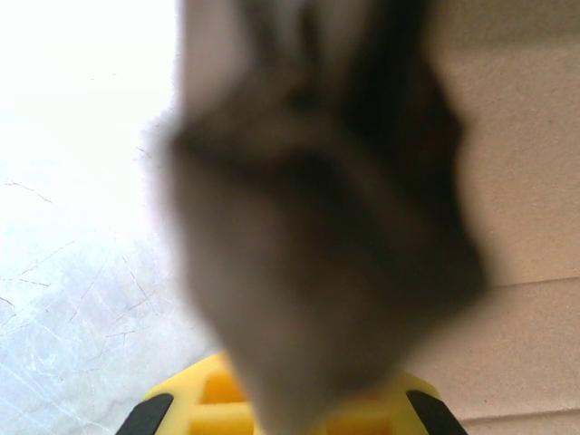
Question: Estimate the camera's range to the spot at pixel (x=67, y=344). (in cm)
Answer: 16.0 centimetres

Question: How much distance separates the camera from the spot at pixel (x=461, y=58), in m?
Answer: 0.201 metres

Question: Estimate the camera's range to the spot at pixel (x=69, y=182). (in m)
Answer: 0.195 metres

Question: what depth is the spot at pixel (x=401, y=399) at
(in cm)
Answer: 5.8 centimetres

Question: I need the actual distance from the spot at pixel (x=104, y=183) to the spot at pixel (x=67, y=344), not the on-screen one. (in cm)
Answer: 8.4 centimetres

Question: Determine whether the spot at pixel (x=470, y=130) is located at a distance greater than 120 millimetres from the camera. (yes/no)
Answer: yes

